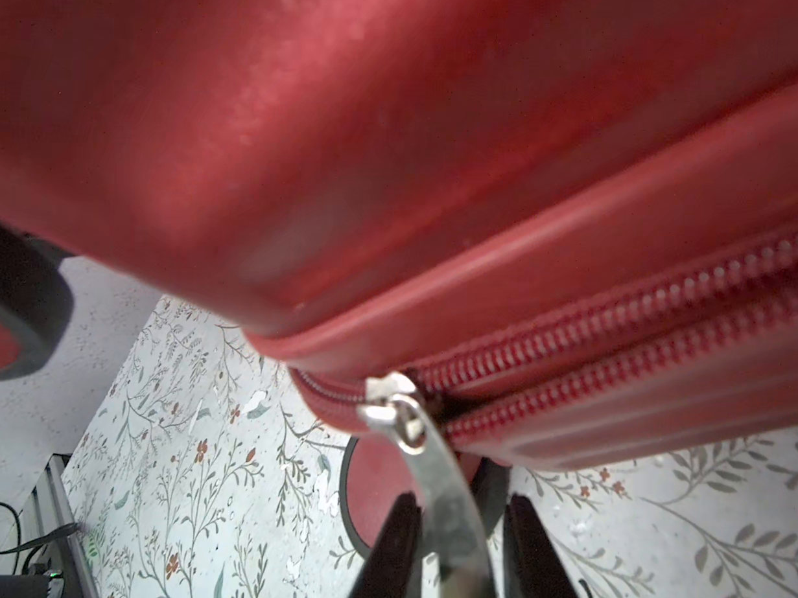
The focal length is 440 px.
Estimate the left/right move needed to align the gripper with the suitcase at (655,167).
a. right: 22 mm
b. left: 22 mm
a
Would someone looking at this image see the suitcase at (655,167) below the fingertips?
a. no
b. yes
a
